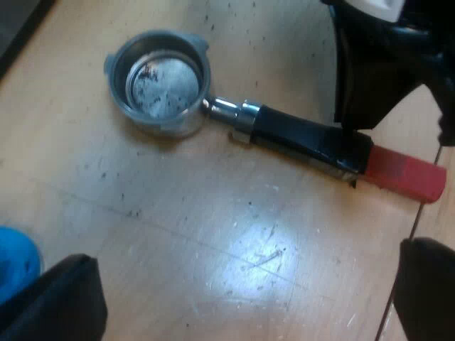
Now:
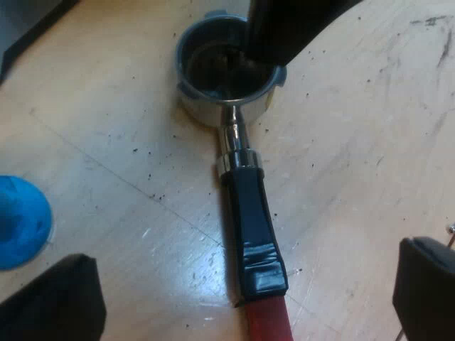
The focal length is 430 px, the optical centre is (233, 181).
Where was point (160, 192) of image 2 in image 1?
[136, 209]
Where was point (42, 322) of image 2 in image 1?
on the gripper
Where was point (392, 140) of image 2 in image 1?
hidden
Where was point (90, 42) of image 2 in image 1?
[40, 85]
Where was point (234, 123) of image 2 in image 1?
moved
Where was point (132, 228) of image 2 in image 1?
[117, 248]
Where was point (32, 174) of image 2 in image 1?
[13, 220]
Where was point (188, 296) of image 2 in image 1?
[183, 298]
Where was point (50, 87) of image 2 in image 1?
[12, 136]
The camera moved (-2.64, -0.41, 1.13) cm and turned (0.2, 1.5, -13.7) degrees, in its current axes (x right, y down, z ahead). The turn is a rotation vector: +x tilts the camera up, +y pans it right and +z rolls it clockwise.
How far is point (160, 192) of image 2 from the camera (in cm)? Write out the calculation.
Same point in image 1: (136, 209)
Lens distortion: small
Without the rotation = (136, 209) rotated by (-0.2, -1.5, 13.7) degrees = (120, 185)
Shift in x = 120 − 160 = -40 px
Pixels from centre = 120 − 233 = -113 px
Depth = (focal length × move right − pixels from centre × move ahead) ÷ shift = (430 × (-2.64) − (-113) × 1.13) ÷ (-40) = (-1135.2 − (-127.69)) ÷ (-40) = -1007.51 ÷ (-40) = 25.2 cm
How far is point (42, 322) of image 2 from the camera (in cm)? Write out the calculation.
Same point in image 1: it moves with the camera, so can't triangulate
Depth ≈ 8.8 cm
